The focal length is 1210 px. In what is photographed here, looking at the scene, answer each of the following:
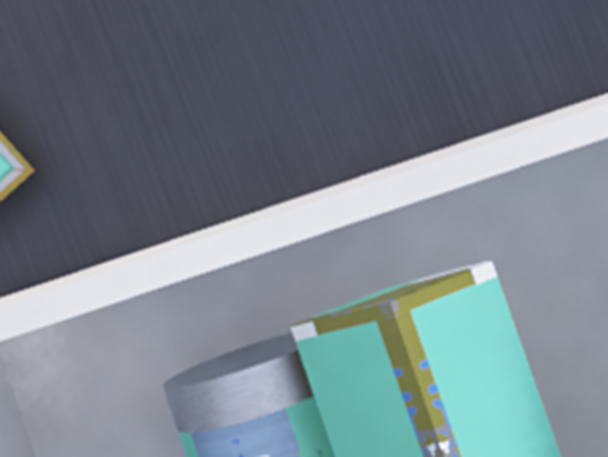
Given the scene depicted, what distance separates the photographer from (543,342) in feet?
1.43

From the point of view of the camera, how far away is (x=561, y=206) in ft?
1.42

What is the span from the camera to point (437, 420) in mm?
332

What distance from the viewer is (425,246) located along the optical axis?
1.417 ft

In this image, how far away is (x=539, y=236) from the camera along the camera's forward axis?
0.43 meters

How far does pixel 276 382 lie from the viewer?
0.37 metres
